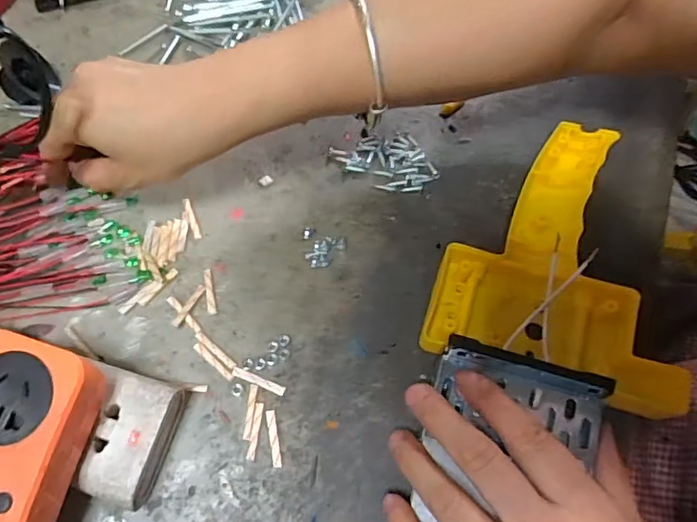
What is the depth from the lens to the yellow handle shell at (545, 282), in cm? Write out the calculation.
Edge pixels: (613, 130), (613, 408)
Real span across the view ≈ 15.6 cm
Span in pixels = 408 - 130 = 278 px
Focal length ≈ 540 px
Depth = focal length × real span / span in pixels = 540 × 15.6 / 278 = 30.3 cm
